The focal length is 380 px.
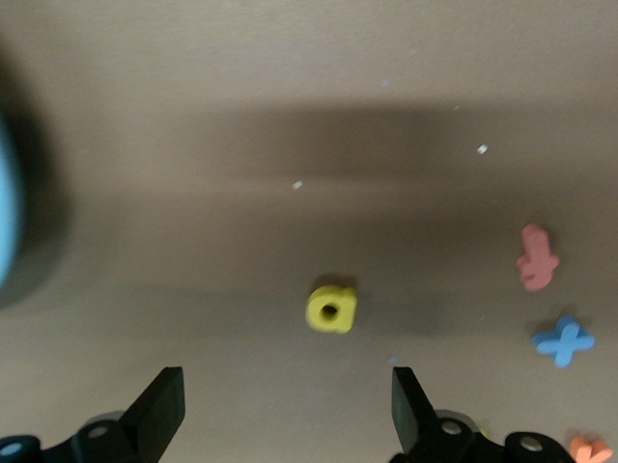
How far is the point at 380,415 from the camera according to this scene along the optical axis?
0.240 meters

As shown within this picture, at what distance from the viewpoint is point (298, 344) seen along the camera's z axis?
219mm

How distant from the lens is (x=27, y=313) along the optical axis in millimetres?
212

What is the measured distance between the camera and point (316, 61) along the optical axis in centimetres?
15.6

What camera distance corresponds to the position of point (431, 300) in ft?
0.669

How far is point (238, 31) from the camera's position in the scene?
0.152 meters

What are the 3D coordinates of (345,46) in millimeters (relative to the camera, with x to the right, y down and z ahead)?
(14, -78, 153)

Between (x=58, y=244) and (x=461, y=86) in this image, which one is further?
(x=58, y=244)

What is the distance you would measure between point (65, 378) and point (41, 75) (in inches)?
7.04

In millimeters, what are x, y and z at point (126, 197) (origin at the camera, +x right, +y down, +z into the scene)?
(-91, -19, 182)

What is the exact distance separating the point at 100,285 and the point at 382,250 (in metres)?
0.154

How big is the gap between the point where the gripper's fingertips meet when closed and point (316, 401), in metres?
0.085

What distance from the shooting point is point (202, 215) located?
0.186 metres

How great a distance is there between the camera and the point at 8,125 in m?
0.168

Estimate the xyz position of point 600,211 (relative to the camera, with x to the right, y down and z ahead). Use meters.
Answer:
(0.141, -0.012, 0.181)

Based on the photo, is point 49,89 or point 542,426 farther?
point 542,426

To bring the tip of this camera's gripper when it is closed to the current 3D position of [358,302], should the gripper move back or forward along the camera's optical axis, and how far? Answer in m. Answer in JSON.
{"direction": "forward", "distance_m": 0.041}

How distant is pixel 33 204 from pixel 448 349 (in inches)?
9.25

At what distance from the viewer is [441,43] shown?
0.499 feet

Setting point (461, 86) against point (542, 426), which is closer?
point (461, 86)

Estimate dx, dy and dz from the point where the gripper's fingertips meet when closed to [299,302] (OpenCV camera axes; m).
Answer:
(0.004, -0.026, 0.042)

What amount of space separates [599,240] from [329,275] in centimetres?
13.7

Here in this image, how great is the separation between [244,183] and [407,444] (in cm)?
12.7

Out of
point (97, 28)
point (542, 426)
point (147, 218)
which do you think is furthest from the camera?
point (542, 426)

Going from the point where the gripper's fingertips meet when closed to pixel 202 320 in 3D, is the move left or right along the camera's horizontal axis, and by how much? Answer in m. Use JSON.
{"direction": "left", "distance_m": 0.052}

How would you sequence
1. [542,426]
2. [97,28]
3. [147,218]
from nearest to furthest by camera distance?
[97,28], [147,218], [542,426]

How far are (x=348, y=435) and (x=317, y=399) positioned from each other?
0.039 meters
